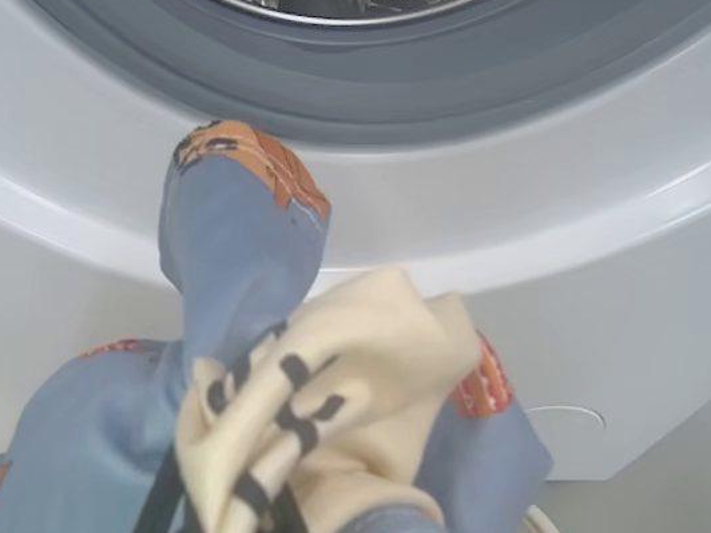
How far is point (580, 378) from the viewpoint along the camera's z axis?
1.344 ft

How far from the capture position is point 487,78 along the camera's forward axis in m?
0.263

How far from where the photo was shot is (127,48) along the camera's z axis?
0.224 metres

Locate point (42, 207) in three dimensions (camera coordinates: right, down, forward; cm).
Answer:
(-12.8, -2.5, 25.8)

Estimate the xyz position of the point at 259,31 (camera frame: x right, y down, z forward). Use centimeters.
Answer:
(-3.7, -9.0, 26.2)

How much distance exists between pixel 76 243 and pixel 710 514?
1.740 feet

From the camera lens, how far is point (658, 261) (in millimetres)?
335

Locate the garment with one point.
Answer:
[239,251]

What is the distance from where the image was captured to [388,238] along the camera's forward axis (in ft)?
1.033

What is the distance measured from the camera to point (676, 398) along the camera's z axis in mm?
446

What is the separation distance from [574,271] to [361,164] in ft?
0.385

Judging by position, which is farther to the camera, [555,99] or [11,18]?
[555,99]

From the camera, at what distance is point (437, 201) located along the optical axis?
305 millimetres

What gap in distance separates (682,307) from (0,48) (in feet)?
1.100

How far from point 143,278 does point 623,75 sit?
8.17 inches

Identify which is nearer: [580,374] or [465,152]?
[465,152]

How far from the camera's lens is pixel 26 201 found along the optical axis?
0.254 metres
